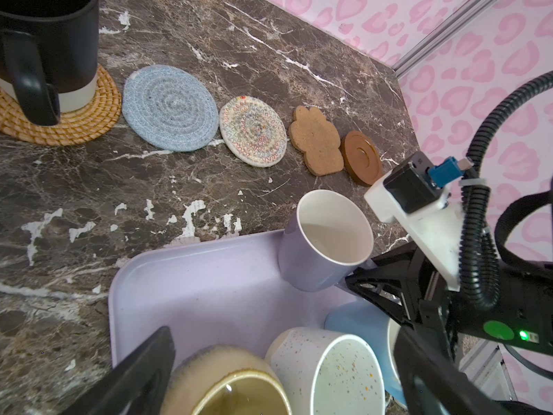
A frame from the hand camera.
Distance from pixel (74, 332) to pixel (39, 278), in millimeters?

48

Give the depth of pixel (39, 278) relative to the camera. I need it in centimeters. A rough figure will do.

19

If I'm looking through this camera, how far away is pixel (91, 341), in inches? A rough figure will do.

8

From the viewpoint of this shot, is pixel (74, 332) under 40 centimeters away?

Yes.

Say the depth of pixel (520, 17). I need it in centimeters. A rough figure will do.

51

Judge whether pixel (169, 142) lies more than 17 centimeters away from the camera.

Yes.

